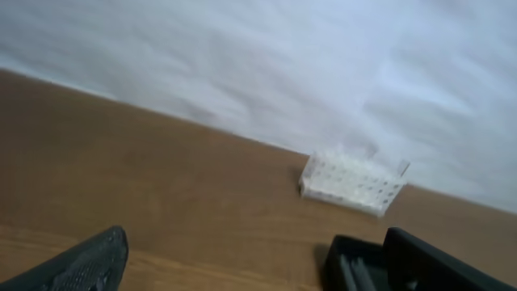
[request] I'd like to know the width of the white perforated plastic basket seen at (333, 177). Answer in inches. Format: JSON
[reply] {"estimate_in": 3.8}
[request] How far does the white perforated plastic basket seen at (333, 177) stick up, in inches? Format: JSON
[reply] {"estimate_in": 3.5}
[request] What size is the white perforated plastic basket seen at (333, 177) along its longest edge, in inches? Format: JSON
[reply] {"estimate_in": 7.2}
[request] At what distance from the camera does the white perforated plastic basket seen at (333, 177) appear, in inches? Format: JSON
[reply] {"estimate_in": 19.3}
